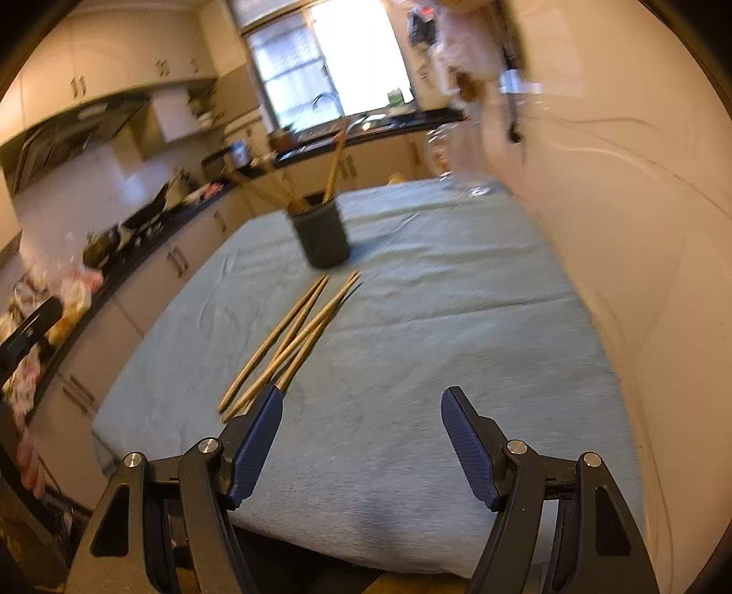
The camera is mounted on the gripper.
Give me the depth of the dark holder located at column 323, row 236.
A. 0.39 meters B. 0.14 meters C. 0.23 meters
A

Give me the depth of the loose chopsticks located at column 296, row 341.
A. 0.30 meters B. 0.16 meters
A

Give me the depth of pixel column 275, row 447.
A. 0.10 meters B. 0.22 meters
B

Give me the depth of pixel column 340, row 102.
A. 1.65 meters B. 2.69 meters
A

